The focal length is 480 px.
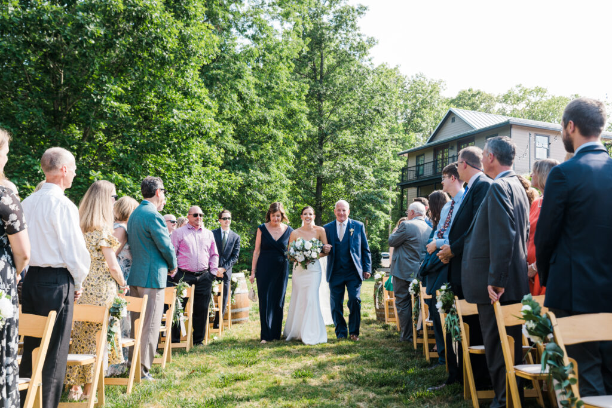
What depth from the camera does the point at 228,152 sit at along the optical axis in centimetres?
2286

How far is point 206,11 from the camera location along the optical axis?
21766 millimetres

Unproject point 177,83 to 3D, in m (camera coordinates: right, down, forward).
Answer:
(-4.35, -4.07, 16.23)

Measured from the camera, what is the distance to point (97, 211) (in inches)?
197

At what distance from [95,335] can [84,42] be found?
1043 centimetres

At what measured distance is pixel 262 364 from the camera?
684 cm

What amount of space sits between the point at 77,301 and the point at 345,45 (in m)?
27.1

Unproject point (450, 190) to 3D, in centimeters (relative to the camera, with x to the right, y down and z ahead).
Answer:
(179, -17, 590)

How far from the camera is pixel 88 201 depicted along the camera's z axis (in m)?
5.00

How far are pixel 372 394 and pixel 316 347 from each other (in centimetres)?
265

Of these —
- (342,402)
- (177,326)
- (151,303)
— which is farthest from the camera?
(177,326)

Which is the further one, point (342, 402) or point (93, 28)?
point (93, 28)

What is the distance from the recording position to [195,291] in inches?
322

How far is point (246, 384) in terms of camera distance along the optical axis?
5.83 meters

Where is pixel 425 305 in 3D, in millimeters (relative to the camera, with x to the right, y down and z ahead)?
(1759, 1492, 7031)

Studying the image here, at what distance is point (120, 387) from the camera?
5.56 metres

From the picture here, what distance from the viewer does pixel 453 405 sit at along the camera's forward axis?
480 centimetres

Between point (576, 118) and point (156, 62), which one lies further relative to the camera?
point (156, 62)

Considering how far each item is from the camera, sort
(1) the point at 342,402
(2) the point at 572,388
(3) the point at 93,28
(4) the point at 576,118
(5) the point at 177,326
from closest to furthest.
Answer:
(2) the point at 572,388 → (4) the point at 576,118 → (1) the point at 342,402 → (5) the point at 177,326 → (3) the point at 93,28

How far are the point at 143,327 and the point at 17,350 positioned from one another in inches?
102

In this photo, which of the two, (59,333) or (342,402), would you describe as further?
(342,402)

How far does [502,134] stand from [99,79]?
25.6 meters

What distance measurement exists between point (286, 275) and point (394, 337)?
89.6 inches
